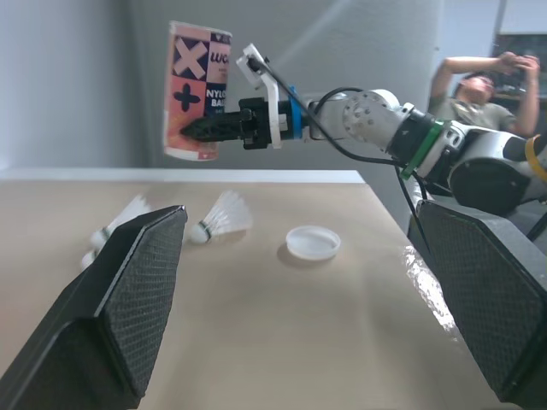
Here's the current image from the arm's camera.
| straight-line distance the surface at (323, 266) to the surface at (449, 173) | 7 in |
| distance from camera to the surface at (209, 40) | 15 in |
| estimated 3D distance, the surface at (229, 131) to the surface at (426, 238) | 13 in |
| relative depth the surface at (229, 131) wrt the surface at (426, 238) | 12 in |
